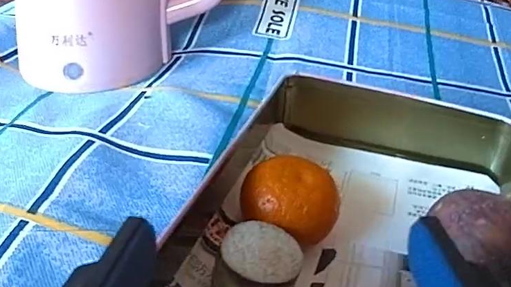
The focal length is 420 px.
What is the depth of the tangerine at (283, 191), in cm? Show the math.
True size ≈ 4.5 cm
Opposite edges: (246, 175), (338, 216)
Size in the image = √((338 − 246)² + (216 − 175)²) = 101 px
Depth = focal length × true size / size in the image = 420 × 4.5 / 101 = 18.7 cm
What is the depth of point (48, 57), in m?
0.292
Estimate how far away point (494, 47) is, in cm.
40.3
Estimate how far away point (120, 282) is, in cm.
8.4
